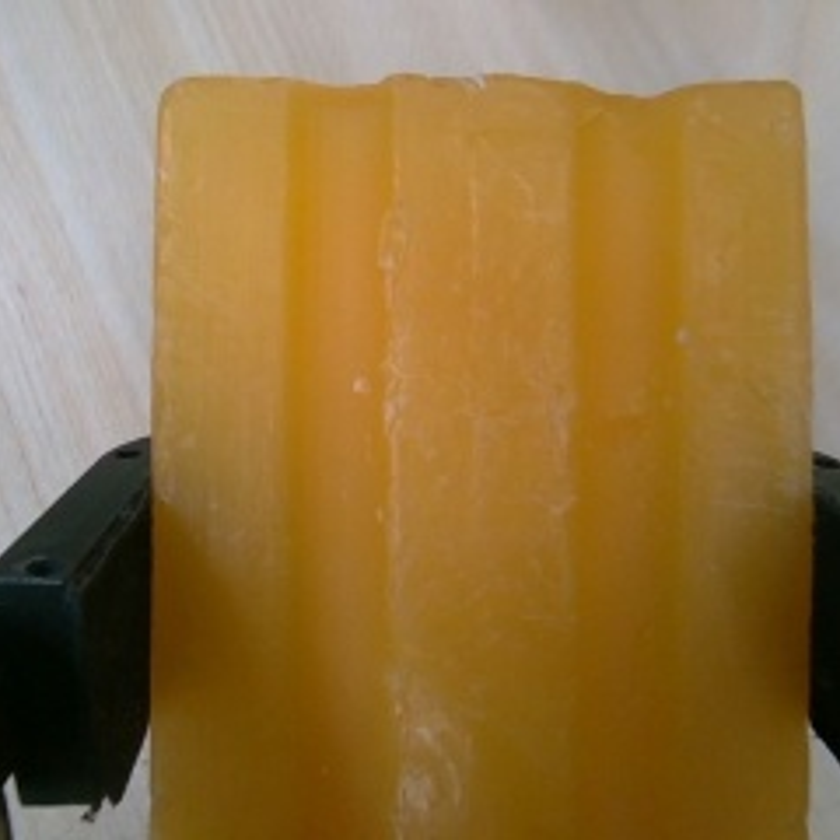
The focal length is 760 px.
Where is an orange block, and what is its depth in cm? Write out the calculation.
Position in the image: (477, 474)
Opposite edges: (152, 458), (810, 458)
Apparent size = 810 - 152 = 658 px
Actual size ≈ 6.7 cm
Depth = focal length × actual size / apparent size = 760 × 6.7 / 658 = 7.7 cm
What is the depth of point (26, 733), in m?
0.068
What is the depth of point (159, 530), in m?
0.079
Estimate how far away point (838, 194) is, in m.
0.140
